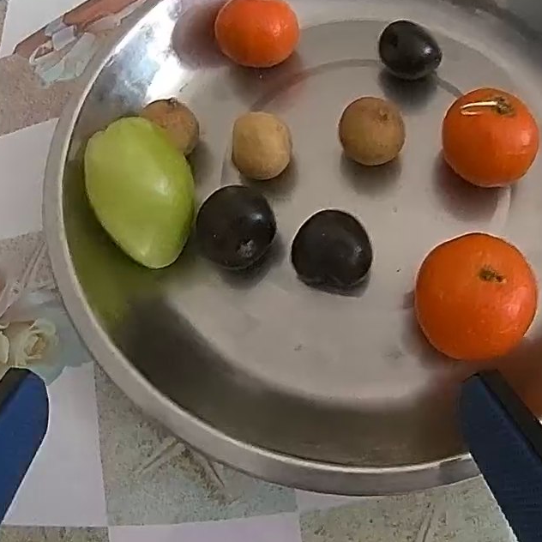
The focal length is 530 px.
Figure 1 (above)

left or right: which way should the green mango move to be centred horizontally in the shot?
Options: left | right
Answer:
right
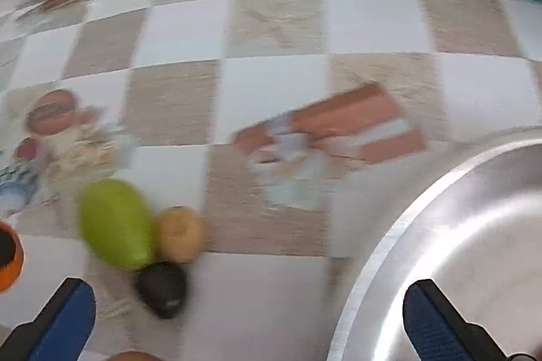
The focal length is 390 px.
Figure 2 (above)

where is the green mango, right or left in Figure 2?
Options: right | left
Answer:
left
